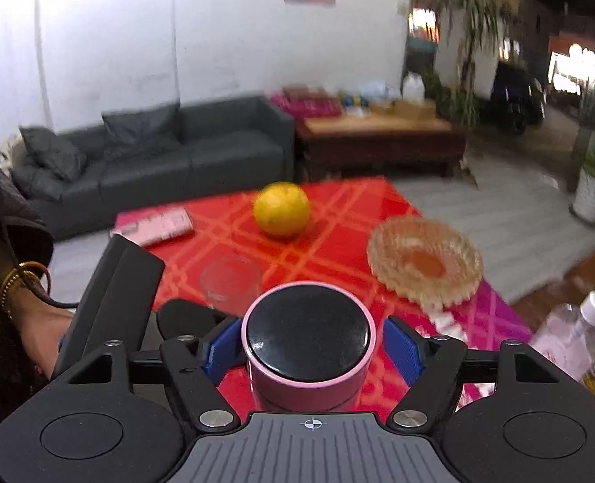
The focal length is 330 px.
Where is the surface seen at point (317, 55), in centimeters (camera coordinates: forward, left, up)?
(223.6, -13.6, 141.6)

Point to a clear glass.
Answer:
(230, 284)

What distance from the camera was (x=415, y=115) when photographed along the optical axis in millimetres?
2192

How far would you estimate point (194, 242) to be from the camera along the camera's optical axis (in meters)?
0.595

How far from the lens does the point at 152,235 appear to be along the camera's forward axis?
58.5 cm

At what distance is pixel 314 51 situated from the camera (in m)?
2.212

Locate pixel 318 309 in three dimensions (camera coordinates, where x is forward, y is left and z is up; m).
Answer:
(0.142, -0.009, -0.030)

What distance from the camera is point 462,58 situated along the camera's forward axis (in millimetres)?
2213

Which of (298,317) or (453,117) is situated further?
(453,117)

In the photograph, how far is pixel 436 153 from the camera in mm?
2291

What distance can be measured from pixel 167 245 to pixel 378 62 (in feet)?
8.287

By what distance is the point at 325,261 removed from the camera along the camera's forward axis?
1.810ft

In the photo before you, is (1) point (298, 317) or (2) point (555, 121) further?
(2) point (555, 121)

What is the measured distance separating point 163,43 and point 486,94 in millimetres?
2658

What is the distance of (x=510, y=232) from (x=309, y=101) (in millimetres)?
1685

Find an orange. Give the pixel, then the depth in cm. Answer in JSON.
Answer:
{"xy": [281, 209], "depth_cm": 55.5}

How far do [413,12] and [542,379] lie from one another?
3.040 meters

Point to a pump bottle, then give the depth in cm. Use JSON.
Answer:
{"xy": [579, 331], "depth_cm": 23.1}

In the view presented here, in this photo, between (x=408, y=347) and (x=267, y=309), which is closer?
(x=408, y=347)

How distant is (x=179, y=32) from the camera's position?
1807mm

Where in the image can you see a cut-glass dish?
[424,264]
